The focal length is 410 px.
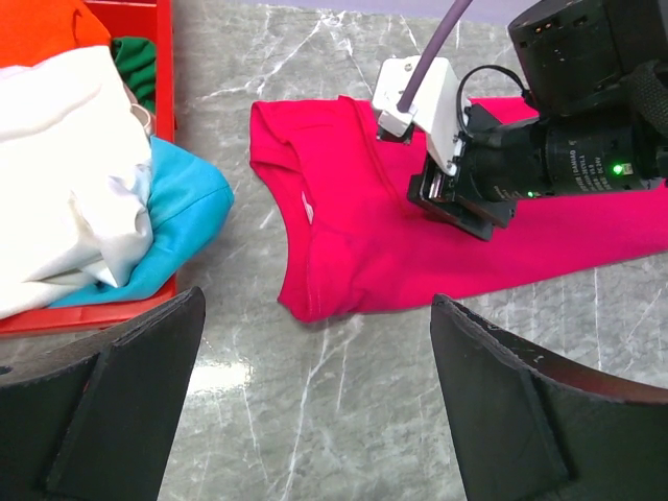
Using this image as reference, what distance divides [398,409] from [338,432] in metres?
0.056

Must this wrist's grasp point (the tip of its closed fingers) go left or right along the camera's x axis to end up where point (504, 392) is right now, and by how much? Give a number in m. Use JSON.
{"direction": "right", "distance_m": 0.042}

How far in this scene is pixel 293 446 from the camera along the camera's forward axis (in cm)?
33.0

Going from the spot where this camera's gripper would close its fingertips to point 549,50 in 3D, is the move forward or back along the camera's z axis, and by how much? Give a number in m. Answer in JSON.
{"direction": "forward", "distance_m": 0.062}

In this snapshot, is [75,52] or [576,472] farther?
[75,52]

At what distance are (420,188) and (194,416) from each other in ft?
0.824

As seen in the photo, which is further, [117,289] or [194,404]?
[194,404]

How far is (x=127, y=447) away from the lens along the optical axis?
96 mm

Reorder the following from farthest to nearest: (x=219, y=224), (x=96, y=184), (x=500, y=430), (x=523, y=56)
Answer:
1. (x=219, y=224)
2. (x=96, y=184)
3. (x=523, y=56)
4. (x=500, y=430)

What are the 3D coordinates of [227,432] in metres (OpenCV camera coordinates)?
(-0.084, 0.144, 0.325)

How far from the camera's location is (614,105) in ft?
0.709

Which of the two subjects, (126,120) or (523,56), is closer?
(523,56)

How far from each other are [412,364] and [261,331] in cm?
14.2

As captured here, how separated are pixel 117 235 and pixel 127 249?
0.013 m

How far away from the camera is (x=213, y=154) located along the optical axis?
1.409 ft

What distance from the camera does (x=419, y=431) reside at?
35.2 cm

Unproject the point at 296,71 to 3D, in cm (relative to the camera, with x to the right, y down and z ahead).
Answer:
(-4.4, -22.4, 50.1)

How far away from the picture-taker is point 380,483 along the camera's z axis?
33.0cm

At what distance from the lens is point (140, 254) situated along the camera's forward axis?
0.869ft

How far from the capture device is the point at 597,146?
230mm

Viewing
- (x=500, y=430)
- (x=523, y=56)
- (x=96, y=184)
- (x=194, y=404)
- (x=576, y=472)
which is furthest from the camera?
(x=194, y=404)

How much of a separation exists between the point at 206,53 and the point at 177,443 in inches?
16.70

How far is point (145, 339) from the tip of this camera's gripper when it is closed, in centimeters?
6.2

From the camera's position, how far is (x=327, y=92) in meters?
0.496

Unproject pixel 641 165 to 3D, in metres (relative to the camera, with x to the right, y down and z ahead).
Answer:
(0.169, -0.048, 0.221)

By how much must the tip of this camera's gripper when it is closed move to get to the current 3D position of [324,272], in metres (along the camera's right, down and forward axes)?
(-0.001, -0.001, 0.203)

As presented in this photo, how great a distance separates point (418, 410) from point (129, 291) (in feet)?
0.838
